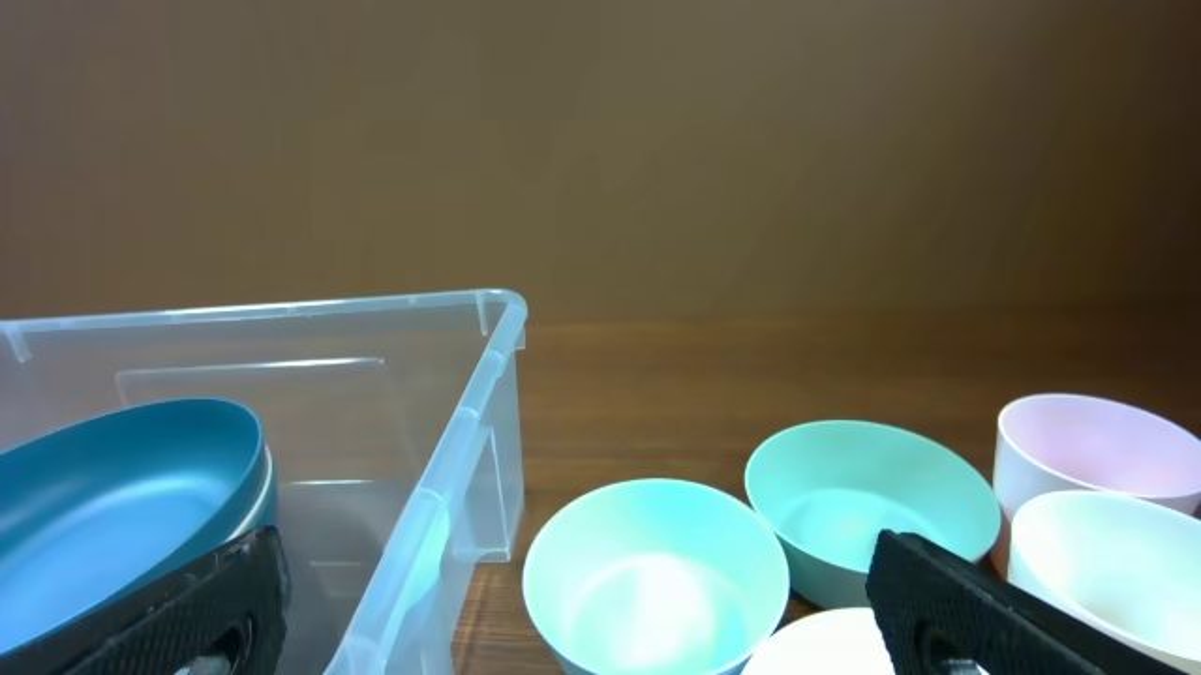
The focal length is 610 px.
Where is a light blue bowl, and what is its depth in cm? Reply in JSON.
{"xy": [657, 569], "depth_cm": 32.7}
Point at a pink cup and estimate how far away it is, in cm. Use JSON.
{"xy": [1078, 441], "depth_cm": 30.6}
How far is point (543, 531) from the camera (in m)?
0.30
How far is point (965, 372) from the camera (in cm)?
49.1
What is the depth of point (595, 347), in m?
0.59
